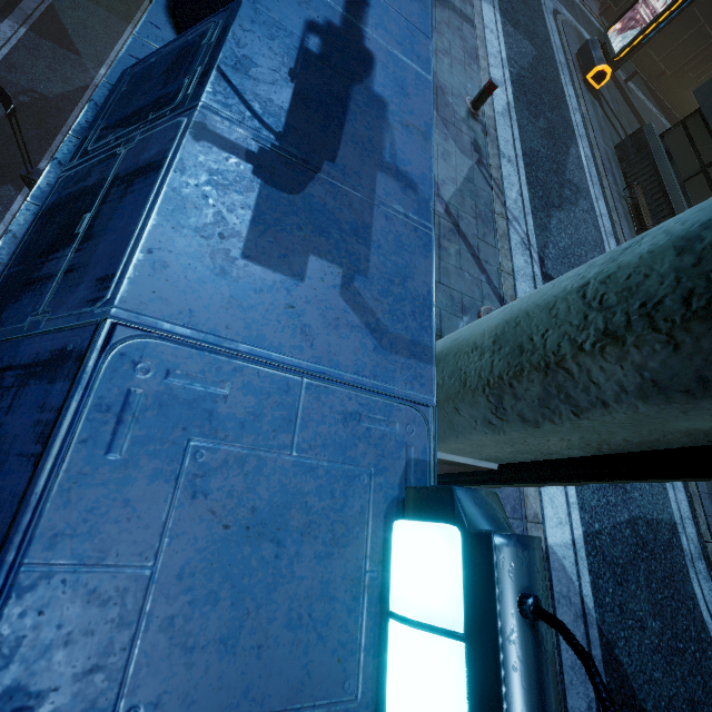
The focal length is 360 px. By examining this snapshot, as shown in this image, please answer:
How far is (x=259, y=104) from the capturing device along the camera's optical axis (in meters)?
1.56

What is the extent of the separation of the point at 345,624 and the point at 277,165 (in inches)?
66.2

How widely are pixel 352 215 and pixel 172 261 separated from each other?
818 mm

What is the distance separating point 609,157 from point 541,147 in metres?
4.23

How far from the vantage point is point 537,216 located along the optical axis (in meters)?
7.21

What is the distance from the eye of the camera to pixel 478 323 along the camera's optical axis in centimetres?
221

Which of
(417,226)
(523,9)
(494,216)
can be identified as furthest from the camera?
(523,9)

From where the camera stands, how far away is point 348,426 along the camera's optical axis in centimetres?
126

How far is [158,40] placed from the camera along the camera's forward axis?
2.43 meters

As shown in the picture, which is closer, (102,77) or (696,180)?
(696,180)

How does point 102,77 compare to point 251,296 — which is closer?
point 251,296

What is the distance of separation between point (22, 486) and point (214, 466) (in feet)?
1.37

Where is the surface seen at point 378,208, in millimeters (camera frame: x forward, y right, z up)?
(1729, 111, 716)

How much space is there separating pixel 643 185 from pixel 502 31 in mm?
5920

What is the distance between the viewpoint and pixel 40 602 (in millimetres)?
761

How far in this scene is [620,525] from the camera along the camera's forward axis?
5.23 meters

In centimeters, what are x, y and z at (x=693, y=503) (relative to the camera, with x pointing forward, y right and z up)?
(655, 621, -271)

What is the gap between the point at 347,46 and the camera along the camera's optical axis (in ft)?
6.74

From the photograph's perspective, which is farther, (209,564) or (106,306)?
(106,306)

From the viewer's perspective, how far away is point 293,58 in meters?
1.77

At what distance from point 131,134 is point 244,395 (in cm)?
135

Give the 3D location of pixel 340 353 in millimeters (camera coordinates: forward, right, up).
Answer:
(1349, -57, 11)

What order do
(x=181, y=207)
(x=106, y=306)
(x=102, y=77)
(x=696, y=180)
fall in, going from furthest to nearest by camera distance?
(x=102, y=77) > (x=696, y=180) > (x=181, y=207) > (x=106, y=306)
